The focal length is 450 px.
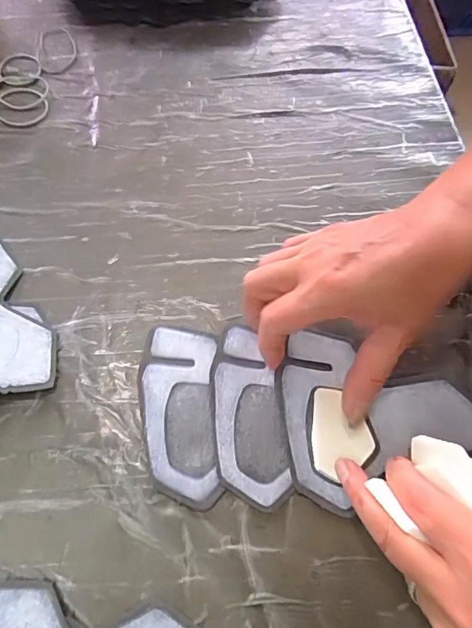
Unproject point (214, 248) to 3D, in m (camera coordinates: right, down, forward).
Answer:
(-0.018, -0.052, 0.343)

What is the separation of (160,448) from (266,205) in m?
0.203

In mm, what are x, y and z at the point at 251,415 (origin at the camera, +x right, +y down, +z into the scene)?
(8, 63, 291)

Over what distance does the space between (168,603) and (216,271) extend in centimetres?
20.9

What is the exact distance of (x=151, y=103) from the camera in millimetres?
395

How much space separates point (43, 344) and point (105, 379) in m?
0.050

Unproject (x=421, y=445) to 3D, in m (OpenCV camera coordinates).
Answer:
(0.098, 0.069, 0.253)

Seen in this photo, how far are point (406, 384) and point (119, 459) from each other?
0.621 feet

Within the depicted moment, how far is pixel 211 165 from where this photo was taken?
0.374 meters

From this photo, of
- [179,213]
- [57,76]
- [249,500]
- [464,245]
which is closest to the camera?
[464,245]

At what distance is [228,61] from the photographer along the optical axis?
0.423 m

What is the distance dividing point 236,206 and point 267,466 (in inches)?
7.77

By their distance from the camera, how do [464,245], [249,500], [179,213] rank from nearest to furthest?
[464,245]
[249,500]
[179,213]

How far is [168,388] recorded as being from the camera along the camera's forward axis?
29.3 centimetres

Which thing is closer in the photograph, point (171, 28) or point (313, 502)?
point (313, 502)

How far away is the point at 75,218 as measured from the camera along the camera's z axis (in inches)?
13.68

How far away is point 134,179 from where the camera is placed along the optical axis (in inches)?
14.27

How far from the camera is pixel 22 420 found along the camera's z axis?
28.5 cm

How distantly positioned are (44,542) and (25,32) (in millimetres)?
448

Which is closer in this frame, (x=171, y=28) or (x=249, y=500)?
(x=249, y=500)

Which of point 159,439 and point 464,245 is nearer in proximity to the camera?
point 464,245

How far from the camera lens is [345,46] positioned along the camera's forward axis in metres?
0.442

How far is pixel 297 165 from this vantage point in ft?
1.244
